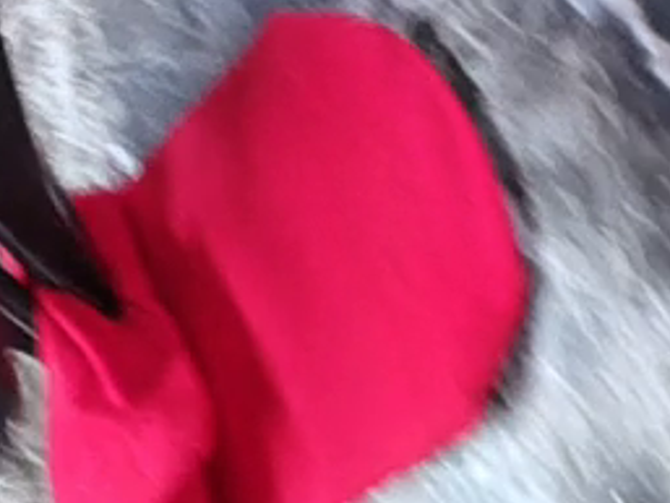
[request] Camera-to-point <650, 155> range? A rough figure will do.
[reply] roughly 12 centimetres
[request] Depth-wise, which is further back, point <251, 108> or point <147, 467>?
[reply] point <251, 108>
[request] How much distance separates the camera from point <316, 134>? A rough figure will do.
[reply] roughly 15 centimetres
[request] please estimate depth for point <194, 405>
A rough figure will do.
[reply] roughly 14 centimetres
[request] In the actual world, point <147, 467> is how far from point <483, 1>? A rough figure will do.
[reply] roughly 9 centimetres
